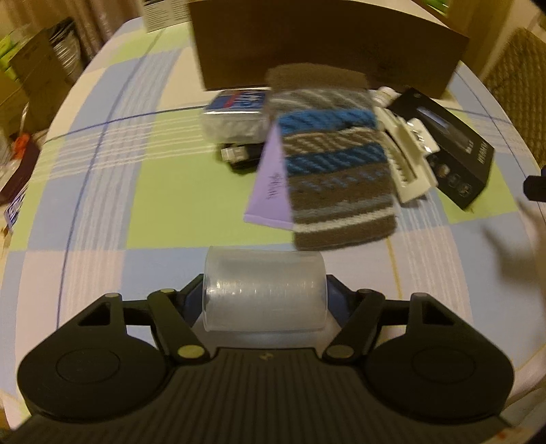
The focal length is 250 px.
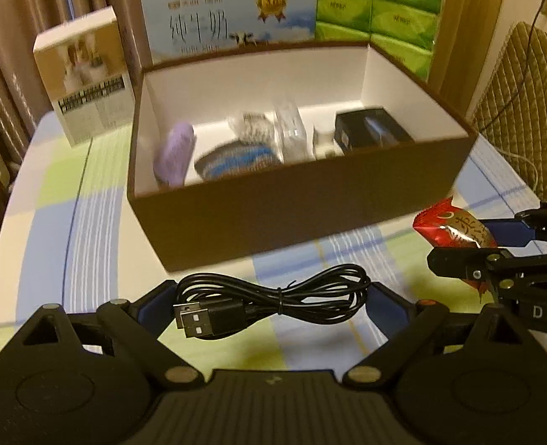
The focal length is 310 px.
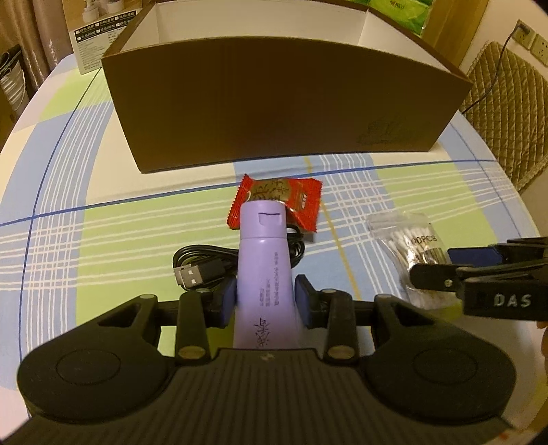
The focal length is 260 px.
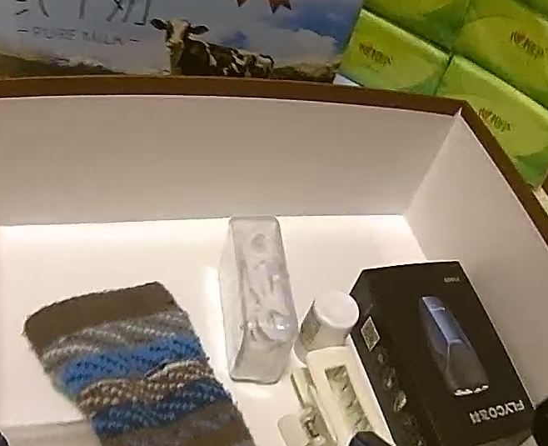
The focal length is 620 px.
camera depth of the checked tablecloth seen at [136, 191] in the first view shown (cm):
22.0
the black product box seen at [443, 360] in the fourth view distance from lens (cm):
35.0
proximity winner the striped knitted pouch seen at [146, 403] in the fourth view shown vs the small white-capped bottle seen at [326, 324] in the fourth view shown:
striped knitted pouch
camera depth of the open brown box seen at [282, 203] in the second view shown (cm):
26.7
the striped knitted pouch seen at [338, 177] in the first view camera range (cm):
18.1
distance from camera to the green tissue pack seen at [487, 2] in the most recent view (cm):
50.6
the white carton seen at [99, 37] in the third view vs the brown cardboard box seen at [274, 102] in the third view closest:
brown cardboard box
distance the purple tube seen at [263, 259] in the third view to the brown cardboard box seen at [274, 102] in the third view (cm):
12.0
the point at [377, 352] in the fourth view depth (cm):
37.0
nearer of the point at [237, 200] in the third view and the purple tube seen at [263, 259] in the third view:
purple tube seen at [263, 259] in the third view
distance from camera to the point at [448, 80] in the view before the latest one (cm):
17.6
